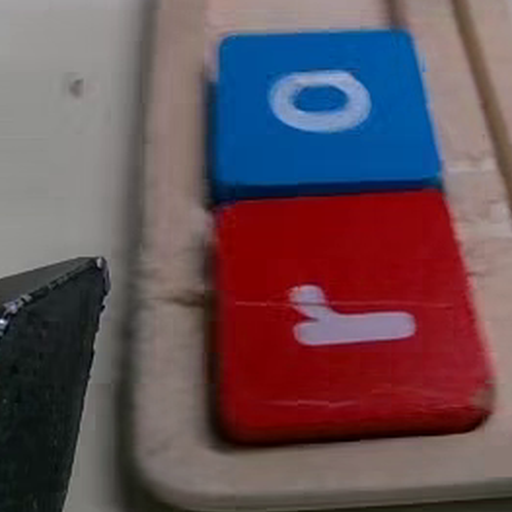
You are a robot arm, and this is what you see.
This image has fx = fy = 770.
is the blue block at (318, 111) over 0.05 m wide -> no
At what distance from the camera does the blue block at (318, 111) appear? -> approximately 0.109 m
